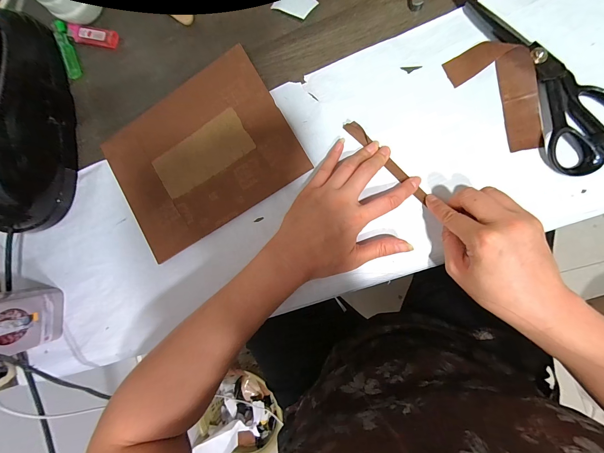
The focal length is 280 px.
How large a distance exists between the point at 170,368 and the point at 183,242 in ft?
0.512

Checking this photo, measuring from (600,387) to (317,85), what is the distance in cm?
39.4

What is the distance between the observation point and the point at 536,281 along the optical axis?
23.0 centimetres

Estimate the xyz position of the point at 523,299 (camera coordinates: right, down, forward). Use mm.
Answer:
(184, 61, 233)

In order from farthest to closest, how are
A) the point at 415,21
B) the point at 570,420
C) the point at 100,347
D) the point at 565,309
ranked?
the point at 100,347
the point at 415,21
the point at 565,309
the point at 570,420

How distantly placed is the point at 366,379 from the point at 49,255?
45.6 centimetres

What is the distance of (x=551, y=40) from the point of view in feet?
0.964

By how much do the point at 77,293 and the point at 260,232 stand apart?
279mm

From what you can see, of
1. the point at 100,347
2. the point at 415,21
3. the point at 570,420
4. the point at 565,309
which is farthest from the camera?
the point at 100,347

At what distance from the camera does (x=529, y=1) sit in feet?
0.976

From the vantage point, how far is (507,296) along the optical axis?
0.235m

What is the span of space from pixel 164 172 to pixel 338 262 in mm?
251

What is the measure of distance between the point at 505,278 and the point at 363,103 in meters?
0.230

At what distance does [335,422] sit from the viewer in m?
0.246

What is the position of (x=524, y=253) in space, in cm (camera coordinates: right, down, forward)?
(17.9, 2.2, 22.7)

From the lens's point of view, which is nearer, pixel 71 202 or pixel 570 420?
pixel 570 420

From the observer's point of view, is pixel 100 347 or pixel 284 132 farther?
pixel 100 347

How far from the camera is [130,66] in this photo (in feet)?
1.261

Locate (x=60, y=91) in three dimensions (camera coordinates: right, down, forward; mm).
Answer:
(-331, -186, 386)

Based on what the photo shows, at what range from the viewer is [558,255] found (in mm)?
904

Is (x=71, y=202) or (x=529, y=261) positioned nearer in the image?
(x=529, y=261)

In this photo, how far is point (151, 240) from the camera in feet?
1.202

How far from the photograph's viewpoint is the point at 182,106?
1.215 ft
